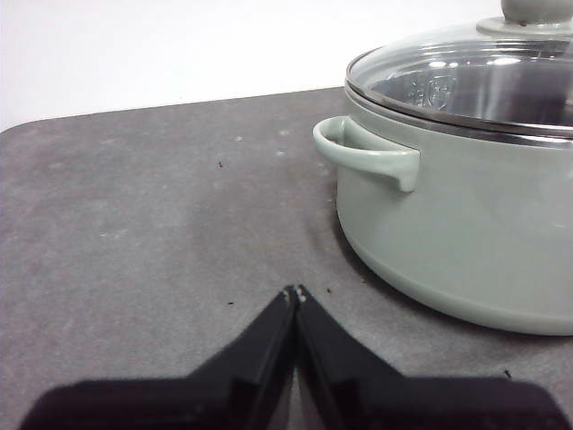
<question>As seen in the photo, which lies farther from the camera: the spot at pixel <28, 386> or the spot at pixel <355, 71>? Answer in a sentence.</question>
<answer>I think the spot at pixel <355, 71>.</answer>
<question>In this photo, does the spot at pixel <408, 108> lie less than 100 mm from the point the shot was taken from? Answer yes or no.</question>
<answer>no</answer>
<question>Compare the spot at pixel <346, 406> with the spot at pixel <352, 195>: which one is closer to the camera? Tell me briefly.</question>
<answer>Looks like the spot at pixel <346, 406>.</answer>
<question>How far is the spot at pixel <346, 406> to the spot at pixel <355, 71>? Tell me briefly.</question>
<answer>Looks like 271 mm.</answer>
